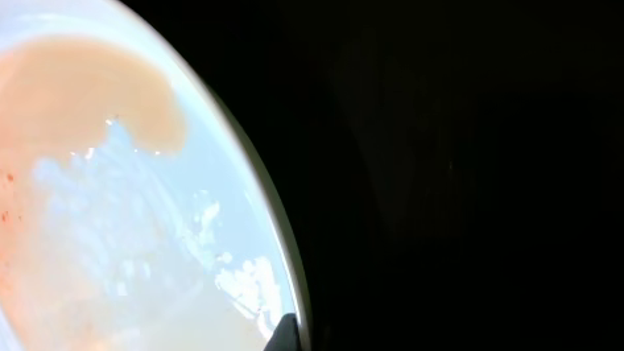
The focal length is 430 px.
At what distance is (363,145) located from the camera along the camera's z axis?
9.4 centimetres

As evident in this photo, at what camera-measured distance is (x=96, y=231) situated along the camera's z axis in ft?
0.384

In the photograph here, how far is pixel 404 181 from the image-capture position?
0.299 ft

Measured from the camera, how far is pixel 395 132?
0.300 feet

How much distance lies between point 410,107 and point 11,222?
12.4cm

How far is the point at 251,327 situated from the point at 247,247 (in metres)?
0.019

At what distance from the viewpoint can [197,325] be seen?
106 mm

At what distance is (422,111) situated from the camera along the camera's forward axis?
8.9 centimetres

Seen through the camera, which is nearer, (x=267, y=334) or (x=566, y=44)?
(x=566, y=44)

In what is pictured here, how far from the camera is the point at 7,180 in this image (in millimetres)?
129

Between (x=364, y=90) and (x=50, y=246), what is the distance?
0.102 meters

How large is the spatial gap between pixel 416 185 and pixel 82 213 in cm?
9.1

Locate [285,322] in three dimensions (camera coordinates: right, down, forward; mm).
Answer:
(-5, 30, 85)

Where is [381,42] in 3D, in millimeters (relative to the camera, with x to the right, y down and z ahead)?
(15, -28, 91)

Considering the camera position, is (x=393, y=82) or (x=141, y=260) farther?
(x=141, y=260)

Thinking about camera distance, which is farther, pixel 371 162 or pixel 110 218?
pixel 110 218

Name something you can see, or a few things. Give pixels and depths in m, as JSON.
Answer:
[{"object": "plate", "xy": [85, 209], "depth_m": 0.118}]

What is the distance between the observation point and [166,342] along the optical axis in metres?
0.109
